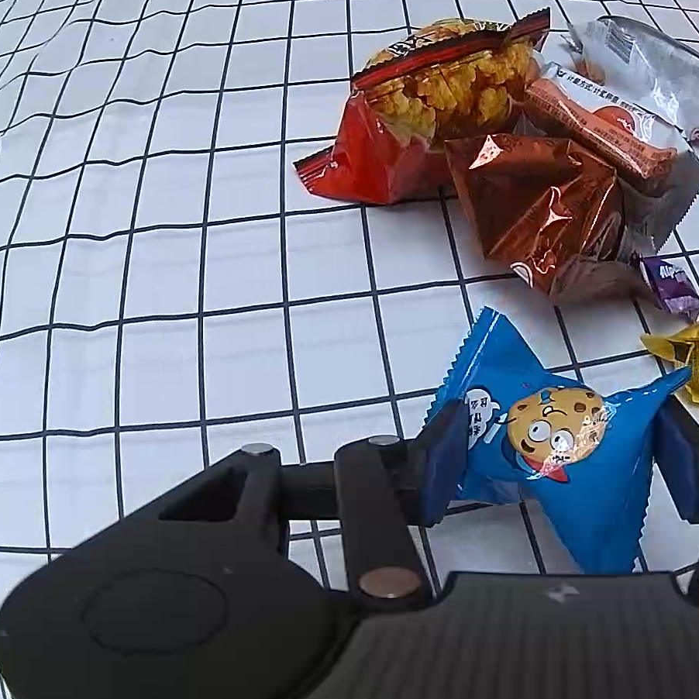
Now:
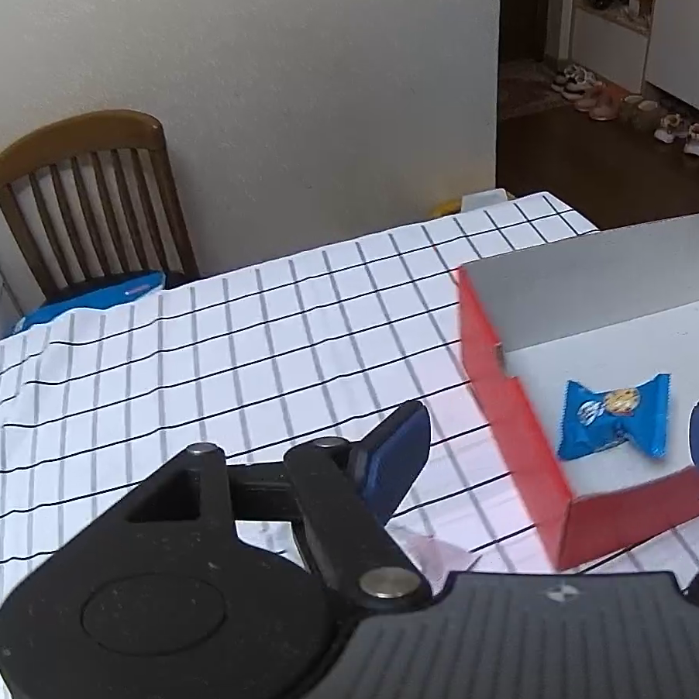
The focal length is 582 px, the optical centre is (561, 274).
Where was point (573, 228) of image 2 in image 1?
out of view
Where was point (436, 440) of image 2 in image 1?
[698, 41]
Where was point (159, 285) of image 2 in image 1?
out of view
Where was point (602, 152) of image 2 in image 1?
out of view
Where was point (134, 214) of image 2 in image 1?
out of view
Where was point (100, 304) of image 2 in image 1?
out of view
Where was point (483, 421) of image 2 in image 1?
out of view
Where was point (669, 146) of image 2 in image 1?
out of view
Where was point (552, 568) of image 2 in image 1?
out of view
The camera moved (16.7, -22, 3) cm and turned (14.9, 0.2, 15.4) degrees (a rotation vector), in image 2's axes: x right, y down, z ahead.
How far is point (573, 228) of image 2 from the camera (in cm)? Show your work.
In image 1: out of view, so can't triangulate
Estimated depth ≈ 66.1 cm
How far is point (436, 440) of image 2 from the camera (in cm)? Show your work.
In image 1: (698, 41)
Lens distortion: too large to triangulate
Estimated depth ≈ 43.1 cm
